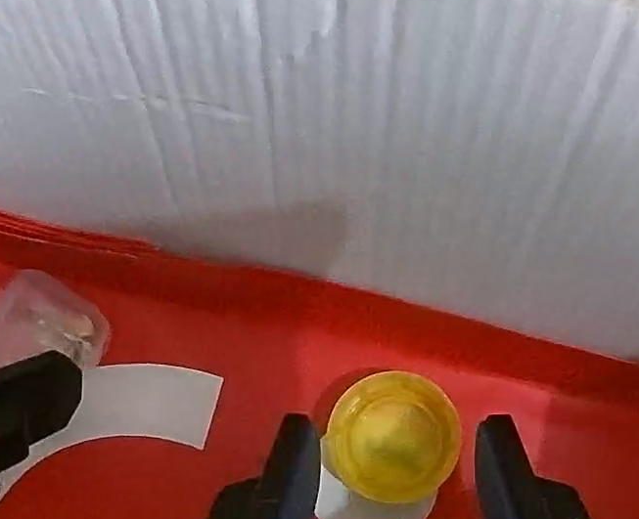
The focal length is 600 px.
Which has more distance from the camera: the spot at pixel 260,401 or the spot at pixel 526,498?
The spot at pixel 260,401 sits farther back.

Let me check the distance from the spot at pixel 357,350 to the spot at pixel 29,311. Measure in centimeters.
Best guess: 10.6 cm.

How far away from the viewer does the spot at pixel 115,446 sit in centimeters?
It's 16.8 cm away.

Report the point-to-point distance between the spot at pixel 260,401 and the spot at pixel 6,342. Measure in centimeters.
About 8.4 cm, straight-line.

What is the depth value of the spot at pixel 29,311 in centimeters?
Roughly 17.9 cm.

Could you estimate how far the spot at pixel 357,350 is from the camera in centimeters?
I'd estimate 17.7 cm.

